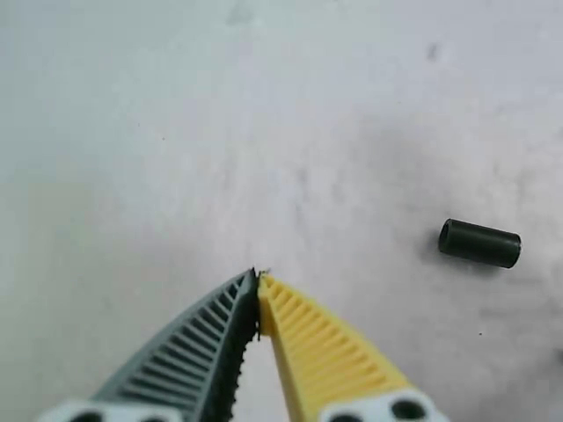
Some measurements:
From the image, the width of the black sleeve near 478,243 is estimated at 0.7 in.
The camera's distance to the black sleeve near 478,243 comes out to 8.0 in.
